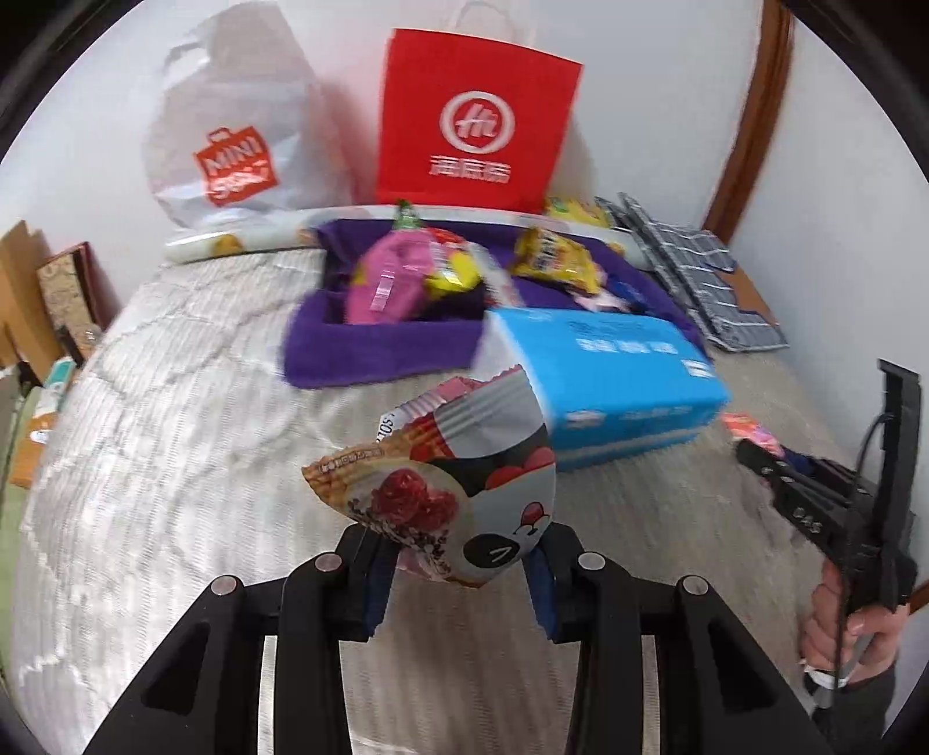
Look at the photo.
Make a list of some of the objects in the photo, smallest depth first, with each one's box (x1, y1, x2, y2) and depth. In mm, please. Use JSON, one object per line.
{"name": "red candy wrapper", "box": [303, 367, 555, 587], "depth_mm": 75}
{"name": "blue box", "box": [471, 308, 730, 469], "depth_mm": 168}
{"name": "purple cloth box", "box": [283, 220, 703, 389], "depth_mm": 202}
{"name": "red candy wrapper", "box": [721, 412, 784, 458], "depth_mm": 208}
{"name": "pink snack bag", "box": [345, 229, 434, 325], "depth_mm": 227}
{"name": "yellow snack bag", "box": [512, 228, 600, 296], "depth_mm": 308}
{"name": "gray plaid cloth", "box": [598, 193, 788, 352], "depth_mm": 443}
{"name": "yellow snack bag", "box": [545, 197, 611, 228], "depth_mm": 463}

